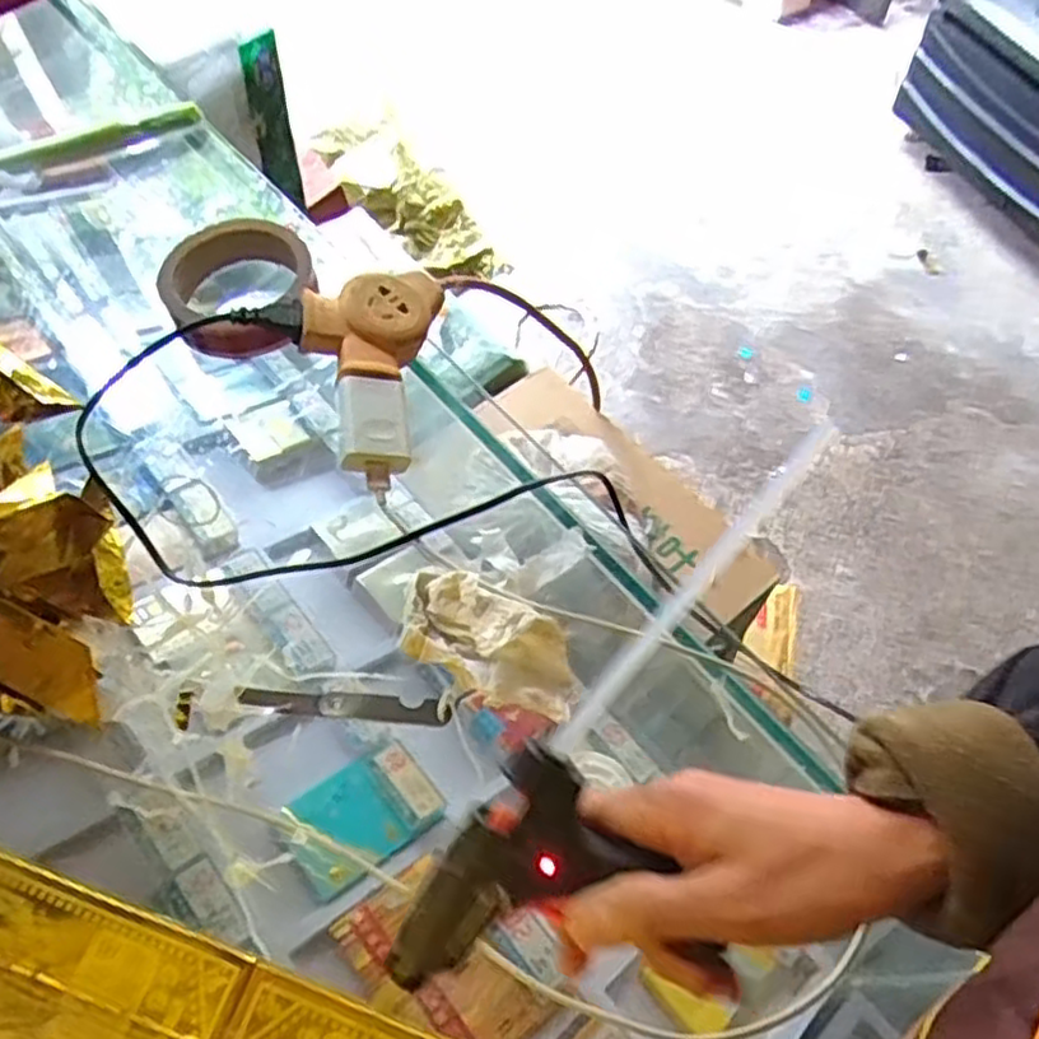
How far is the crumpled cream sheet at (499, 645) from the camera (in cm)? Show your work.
Edges: (405, 604), (576, 690)
Physical span across the line of sight ≈ 10.1 cm
Span in pixels = √((576 − 405)² + (690 − 604)²) = 191 px
Focal length ≈ 850 px
Depth = focal length × physical span ÷ span in pixels = 850 × 10.1 ÷ 191 = 44.9 cm
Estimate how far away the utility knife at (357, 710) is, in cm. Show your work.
Edges: (237, 698), (452, 714)
Physical span across the line of sight ≈ 11.4 cm
Span in pixels = √((452 − 237)² + (714 − 698)²) = 216 px
Depth = focal length × physical span ÷ span in pixels = 850 × 11.4 ÷ 216 = 44.9 cm
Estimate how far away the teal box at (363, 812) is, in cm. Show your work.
Edges: (294, 861), (426, 773)
Physical span across the line of sight ≈ 10.4 cm
Span in pixels = √((426 − 294)² + (861 − 773)²) = 159 px
Depth = focal length × physical span ÷ span in pixels = 850 × 10.4 ÷ 159 = 55.6 cm
